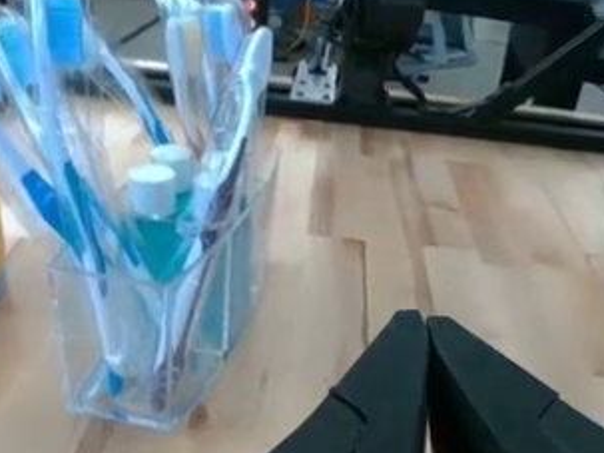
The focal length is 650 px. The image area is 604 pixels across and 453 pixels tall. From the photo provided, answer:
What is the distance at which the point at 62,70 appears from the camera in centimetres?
26.5

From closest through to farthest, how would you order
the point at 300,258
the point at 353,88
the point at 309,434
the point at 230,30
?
the point at 309,434, the point at 230,30, the point at 300,258, the point at 353,88

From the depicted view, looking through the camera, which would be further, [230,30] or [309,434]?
[230,30]

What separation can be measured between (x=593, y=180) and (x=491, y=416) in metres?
0.697

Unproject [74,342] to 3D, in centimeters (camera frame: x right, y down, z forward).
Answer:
(-10.6, 5.5, 31.7)

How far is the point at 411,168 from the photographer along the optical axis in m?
0.675

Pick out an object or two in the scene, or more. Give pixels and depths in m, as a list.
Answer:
- station (152, 302): 0.301 m

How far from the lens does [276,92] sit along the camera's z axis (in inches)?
31.05

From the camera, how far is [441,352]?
0.291ft

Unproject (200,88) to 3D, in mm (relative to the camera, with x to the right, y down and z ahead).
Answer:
(-51, -70, 335)

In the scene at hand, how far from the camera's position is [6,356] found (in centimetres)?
37.1

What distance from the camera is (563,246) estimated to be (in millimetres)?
538

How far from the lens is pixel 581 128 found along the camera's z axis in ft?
2.582

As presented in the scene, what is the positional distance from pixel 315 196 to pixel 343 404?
1.716ft

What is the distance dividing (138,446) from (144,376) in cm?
3.3

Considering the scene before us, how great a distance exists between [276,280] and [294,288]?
0.054ft

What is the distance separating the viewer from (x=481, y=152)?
2.431 ft

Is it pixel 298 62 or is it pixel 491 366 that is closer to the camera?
pixel 491 366
